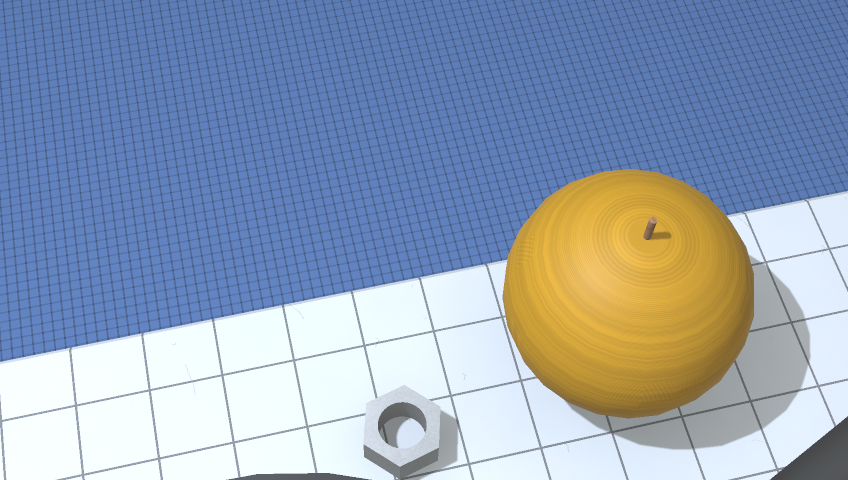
Find the depth of the nut seen at (401, 407). Use a full sentence.
In this image, the depth of the nut seen at (401, 407) is roughly 42.3 cm.
Could you work out the distance between the nut seen at (401, 407) and the surface at (543, 315)? Use a full sentence.
The straight-line distance between the nut seen at (401, 407) and the surface at (543, 315) is 6.8 cm.
Which is more close to camera, the surface at (526, 54) or the surface at (712, 393)? Use a full sentence.
Looking at the surface at (526, 54) and the surface at (712, 393), the camera sits closer to the surface at (712, 393).
